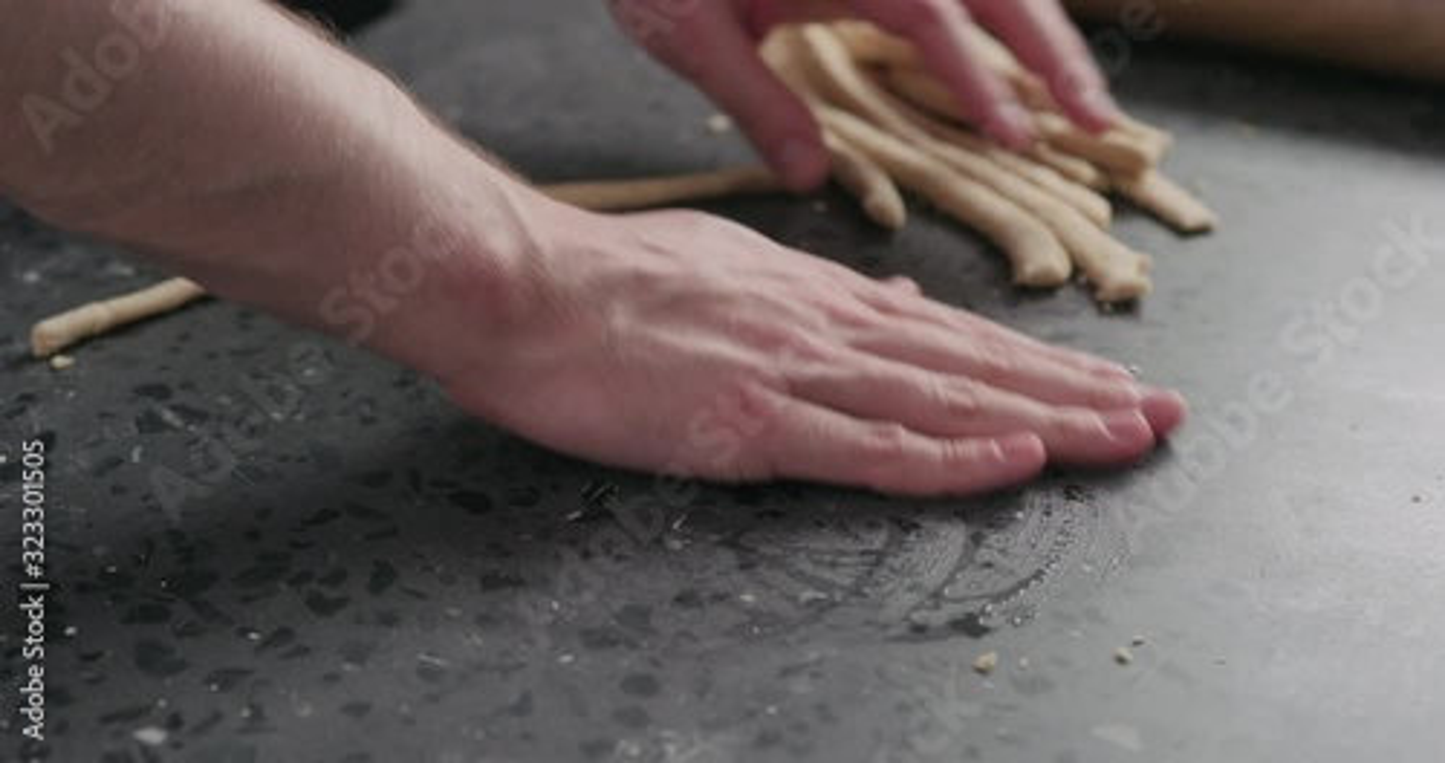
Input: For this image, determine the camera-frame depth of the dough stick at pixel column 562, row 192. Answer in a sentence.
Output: The scene depth at the dough stick at pixel column 562, row 192 is 80.5 cm.
